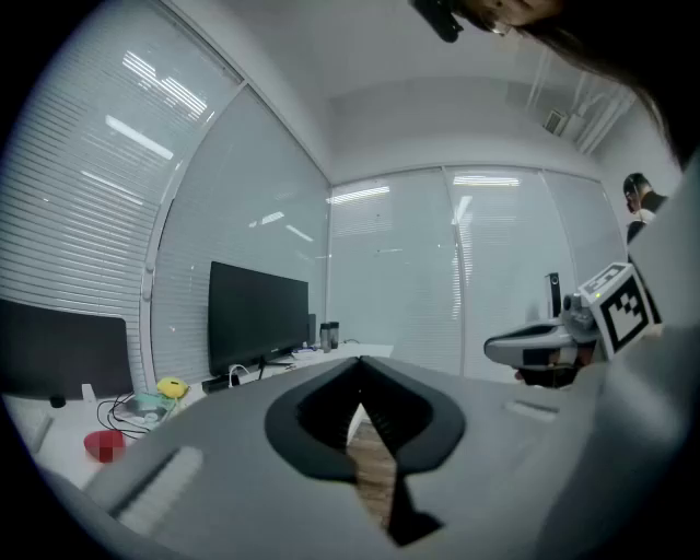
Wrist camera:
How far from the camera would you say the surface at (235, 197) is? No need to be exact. approx. 669 mm
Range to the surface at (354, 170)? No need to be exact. approx. 1572 mm
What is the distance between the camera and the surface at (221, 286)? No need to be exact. approx. 483 mm
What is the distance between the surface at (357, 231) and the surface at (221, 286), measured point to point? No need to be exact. approx. 1209 mm
